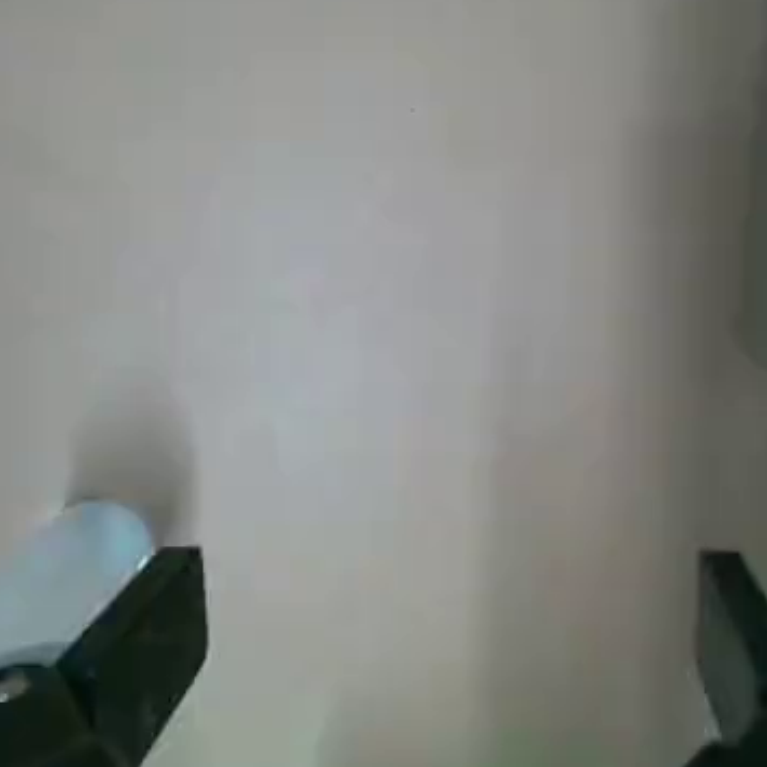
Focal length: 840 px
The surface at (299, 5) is 0 mm above the work surface.
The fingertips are 451 mm off the work surface.
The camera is 594 mm above the work surface.
